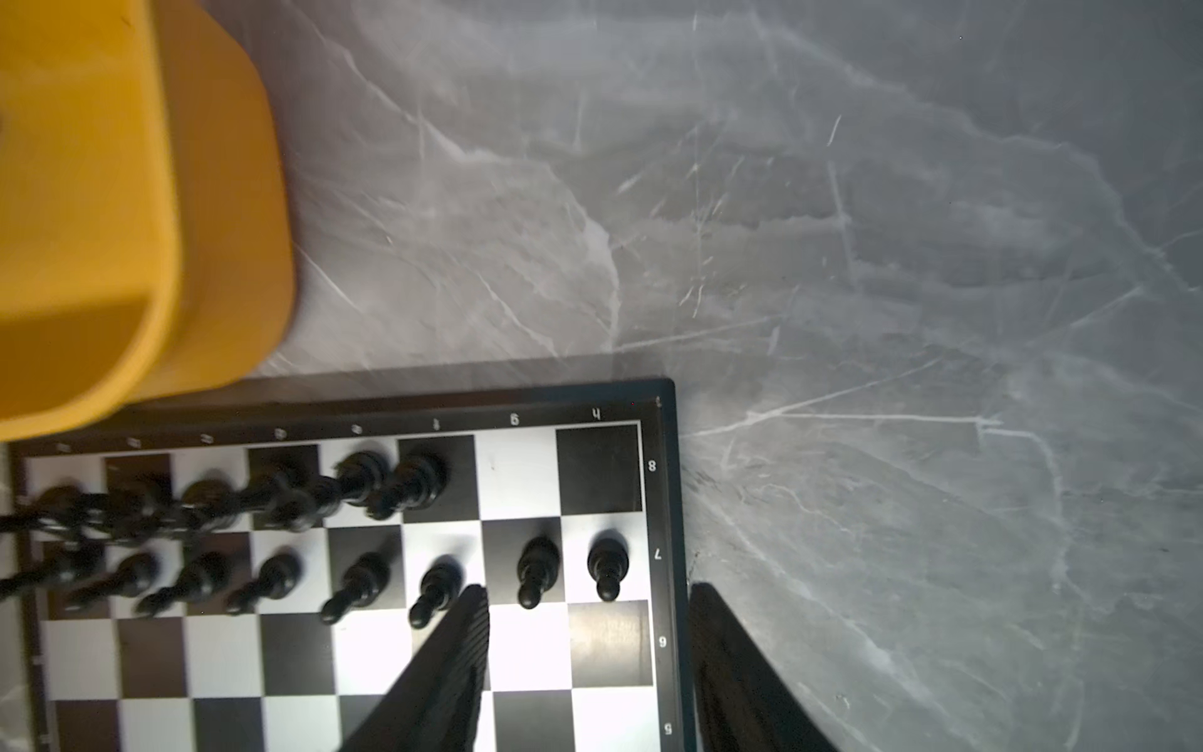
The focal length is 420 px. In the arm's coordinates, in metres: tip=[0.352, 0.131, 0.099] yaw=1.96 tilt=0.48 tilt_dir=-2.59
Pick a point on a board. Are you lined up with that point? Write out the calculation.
Board: pixel (561, 458)
Where the gripper would land: (598, 504)
Offset right in the image ≈ -0.014 m
Offset up in the image ≈ 0.016 m
Image right, in the arm's axes = (cos(yaw), sin(yaw)) = (cos(1.96), sin(1.96)) = (-0.379, 0.925)
Image up, in the arm's axes = (-sin(yaw), cos(yaw)) = (-0.925, -0.379)
Move = offset right * image right + offset up * image up = -0.014 * (-0.379, 0.925) + 0.016 * (-0.925, -0.379) = (-0.009, -0.019) m
Goal = tip + move = (0.352, 0.131) + (-0.009, -0.019) = (0.343, 0.112) m
Length of the move = sqrt((-0.009)^2 + (-0.019)^2) = 0.021 m
Lined up (within 0.02 m)? 0.021 >= 0.02, so no
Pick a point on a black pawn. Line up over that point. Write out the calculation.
Black pawn: pixel (541, 554)
Where the gripper would land: (598, 504)
Offset right in the image ≈ -0.021 m
Offset up in the image ≈ -0.017 m
Image right, in the arm's axes = (cos(yaw), sin(yaw)) = (cos(1.96), sin(1.96)) = (-0.379, 0.925)
Image up, in the arm's axes = (-sin(yaw), cos(yaw)) = (-0.925, -0.379)
Move = offset right * image right + offset up * image up = -0.021 * (-0.379, 0.925) + (-0.017) * (-0.925, -0.379) = (0.024, -0.013) m
Goal = tip + move = (0.352, 0.131) + (0.024, -0.013) = (0.376, 0.118) m
Length of the move = sqrt(0.024^2 + (-0.013)^2) = 0.027 m
Already lined up (within 0.02 m)? 0.027 >= 0.02, so no
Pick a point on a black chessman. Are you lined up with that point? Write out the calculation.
Black chessman: pixel (277, 578)
Where the gripper would land: (598, 504)
Offset right in the image ≈ -0.123 m
Offset up in the image ≈ -0.026 m
Image right, in the arm's axes = (cos(yaw), sin(yaw)) = (cos(1.96), sin(1.96)) = (-0.379, 0.925)
Image up, in the arm's axes = (-sin(yaw), cos(yaw)) = (-0.925, -0.379)
Move = offset right * image right + offset up * image up = -0.123 * (-0.379, 0.925) + (-0.026) * (-0.925, -0.379) = (0.071, -0.104) m
Goal = tip + move = (0.352, 0.131) + (0.071, -0.104) = (0.423, 0.027) m
Length of the move = sqrt(0.071^2 + (-0.104)^2) = 0.126 m
Lined up (within 0.02 m)? 0.126 >= 0.02, so no
